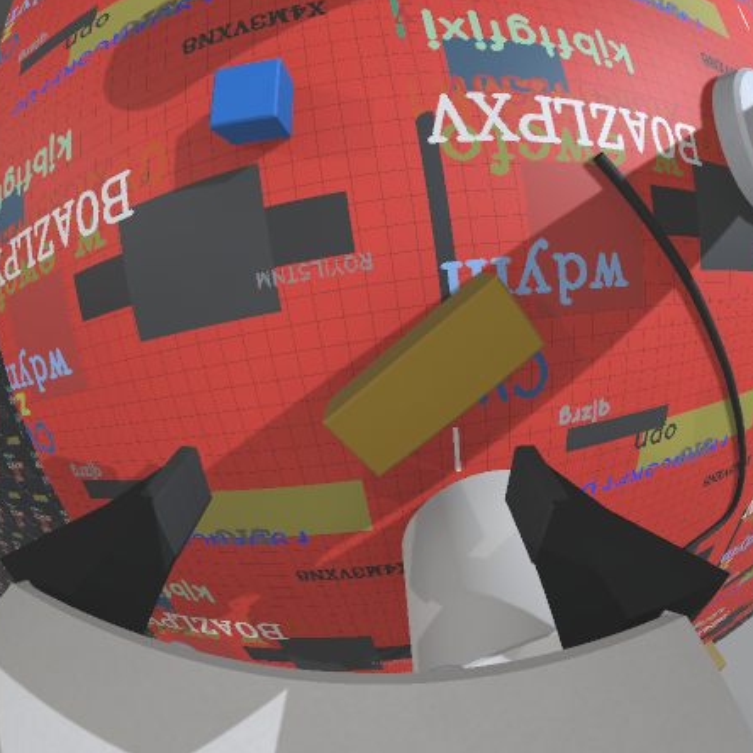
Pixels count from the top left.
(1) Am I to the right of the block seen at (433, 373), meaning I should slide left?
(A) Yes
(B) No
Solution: B
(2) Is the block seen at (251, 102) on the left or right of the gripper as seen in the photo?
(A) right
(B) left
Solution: B
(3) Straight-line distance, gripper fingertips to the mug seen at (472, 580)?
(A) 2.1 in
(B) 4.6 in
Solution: A
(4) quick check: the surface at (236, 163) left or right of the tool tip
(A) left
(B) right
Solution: A
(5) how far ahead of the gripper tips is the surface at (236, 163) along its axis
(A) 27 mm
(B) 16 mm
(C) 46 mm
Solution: C
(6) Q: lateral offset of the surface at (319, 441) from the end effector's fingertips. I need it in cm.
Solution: left: 1.7 cm
